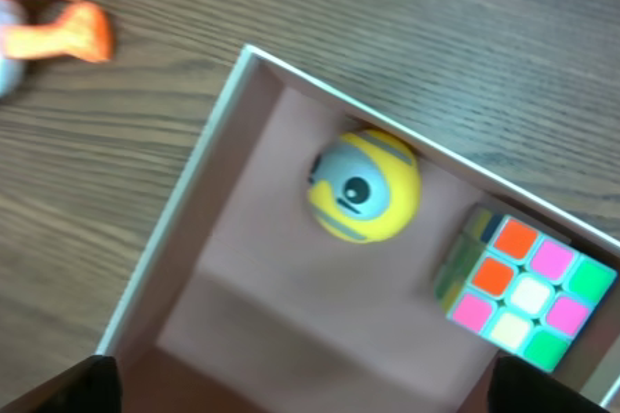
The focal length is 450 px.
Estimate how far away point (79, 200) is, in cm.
29.2
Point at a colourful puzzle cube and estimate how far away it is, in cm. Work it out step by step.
Pixel: (524, 287)
Edge pixels: (489, 340), (548, 235)
Apparent span = √((548 - 489)² + (340 - 235)²) = 120 px
Physical span ≈ 5.5 cm
Distance = focal length × physical span / apparent span = 450 × 5.5 / 120 = 20.6 cm
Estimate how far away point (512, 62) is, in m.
0.25
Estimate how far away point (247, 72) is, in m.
0.18
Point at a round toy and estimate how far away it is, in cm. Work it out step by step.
Pixel: (363, 194)
Edge pixels: (364, 130), (364, 242)
Apparent span = 242 - 130 = 112 px
Physical span ≈ 5.4 cm
Distance = focal length × physical span / apparent span = 450 × 5.4 / 112 = 21.7 cm
